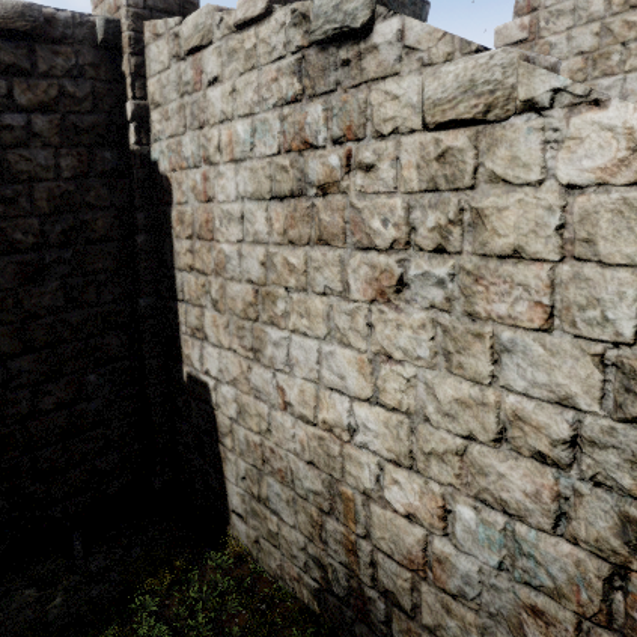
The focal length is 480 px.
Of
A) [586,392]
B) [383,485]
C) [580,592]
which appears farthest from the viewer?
[383,485]

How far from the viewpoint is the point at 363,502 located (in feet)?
16.3

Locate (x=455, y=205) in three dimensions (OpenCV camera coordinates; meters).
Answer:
(1.01, -0.86, 3.67)

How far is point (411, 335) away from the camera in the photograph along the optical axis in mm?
4176

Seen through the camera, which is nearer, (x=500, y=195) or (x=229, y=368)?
(x=500, y=195)

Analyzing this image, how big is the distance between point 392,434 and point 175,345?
3.99 m

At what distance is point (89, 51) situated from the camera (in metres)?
6.27

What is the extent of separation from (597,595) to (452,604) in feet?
4.06

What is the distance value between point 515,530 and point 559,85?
10.2ft

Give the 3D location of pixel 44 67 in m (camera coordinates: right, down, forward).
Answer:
(-3.78, -3.47, 5.91)

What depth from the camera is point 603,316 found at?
3.19 meters

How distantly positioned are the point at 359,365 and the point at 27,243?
4882 mm

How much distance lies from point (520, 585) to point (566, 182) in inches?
115

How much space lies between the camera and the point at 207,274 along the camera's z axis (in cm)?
629

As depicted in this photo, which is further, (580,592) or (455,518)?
(455,518)

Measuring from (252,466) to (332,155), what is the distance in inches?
158

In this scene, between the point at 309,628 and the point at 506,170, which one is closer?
the point at 506,170

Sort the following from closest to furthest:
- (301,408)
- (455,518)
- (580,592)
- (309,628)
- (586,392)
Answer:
(586,392)
(580,592)
(455,518)
(301,408)
(309,628)

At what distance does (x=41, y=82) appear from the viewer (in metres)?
5.92

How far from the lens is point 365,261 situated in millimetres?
4350

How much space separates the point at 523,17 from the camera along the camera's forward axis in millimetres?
7674

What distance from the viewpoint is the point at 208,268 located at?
6240mm

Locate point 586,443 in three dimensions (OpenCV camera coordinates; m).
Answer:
(1.69, 0.77, 3.43)
